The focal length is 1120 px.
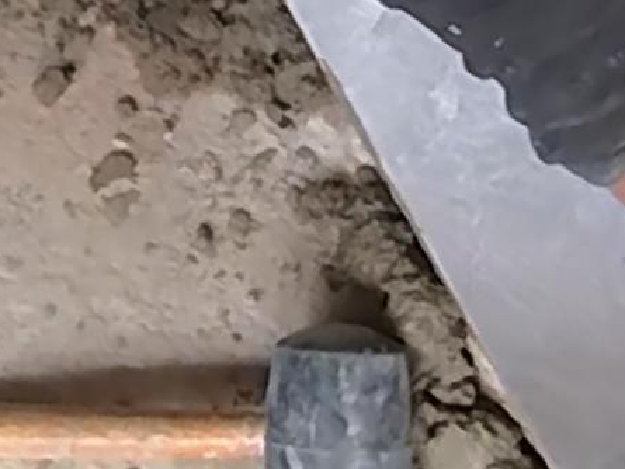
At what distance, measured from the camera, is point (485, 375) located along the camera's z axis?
1.900 feet

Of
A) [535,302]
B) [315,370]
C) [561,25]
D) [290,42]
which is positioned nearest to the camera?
[561,25]

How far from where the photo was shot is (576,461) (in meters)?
0.388

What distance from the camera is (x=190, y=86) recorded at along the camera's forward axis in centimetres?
62.0

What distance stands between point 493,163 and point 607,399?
92 mm

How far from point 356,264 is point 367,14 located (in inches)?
6.98

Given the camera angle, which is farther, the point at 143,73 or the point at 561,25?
the point at 143,73

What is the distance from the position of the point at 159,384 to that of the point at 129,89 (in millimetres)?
164

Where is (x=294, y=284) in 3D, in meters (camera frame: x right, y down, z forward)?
(-0.010, 0.027, 0.603)

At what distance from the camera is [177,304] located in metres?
0.603

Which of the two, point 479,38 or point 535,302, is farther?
point 535,302

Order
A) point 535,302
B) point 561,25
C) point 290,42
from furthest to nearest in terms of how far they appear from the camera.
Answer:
point 290,42
point 535,302
point 561,25

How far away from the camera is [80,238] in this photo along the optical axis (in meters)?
0.609

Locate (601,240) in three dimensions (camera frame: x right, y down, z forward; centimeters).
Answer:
(10.4, 0.2, 40.3)

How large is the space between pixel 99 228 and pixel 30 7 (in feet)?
0.443

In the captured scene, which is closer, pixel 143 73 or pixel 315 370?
pixel 315 370

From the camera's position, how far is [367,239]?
56.4 cm

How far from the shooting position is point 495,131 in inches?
16.16

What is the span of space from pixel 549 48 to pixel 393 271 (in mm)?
254

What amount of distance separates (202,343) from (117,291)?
2.14 inches

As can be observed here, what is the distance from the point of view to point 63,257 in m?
0.607

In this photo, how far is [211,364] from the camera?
0.596m

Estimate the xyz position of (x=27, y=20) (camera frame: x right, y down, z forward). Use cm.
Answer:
(-16.2, -12.2, 63.2)
